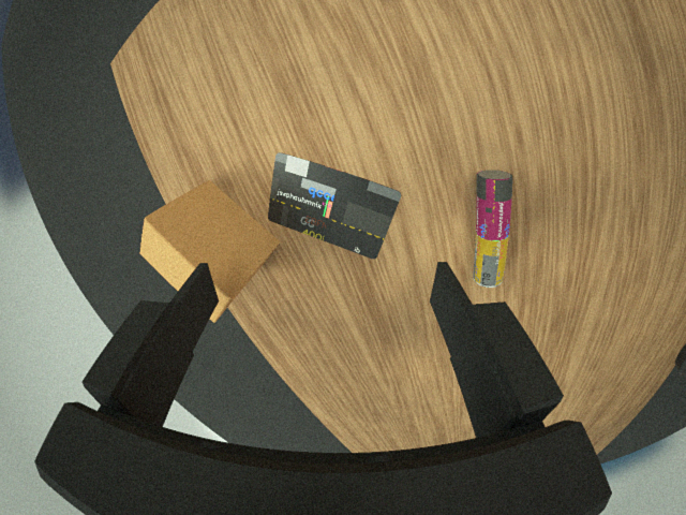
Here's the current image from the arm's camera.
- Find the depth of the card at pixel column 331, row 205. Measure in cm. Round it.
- 18 centimeters.
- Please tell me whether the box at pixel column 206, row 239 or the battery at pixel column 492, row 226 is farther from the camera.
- The box is the farther one.
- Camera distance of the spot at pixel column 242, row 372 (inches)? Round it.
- It's about 74 inches away.
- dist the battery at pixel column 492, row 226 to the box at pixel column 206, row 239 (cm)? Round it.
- Around 17 centimeters.
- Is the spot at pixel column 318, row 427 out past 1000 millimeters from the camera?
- yes
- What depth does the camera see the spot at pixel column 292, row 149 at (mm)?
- 163 millimeters, roughly.
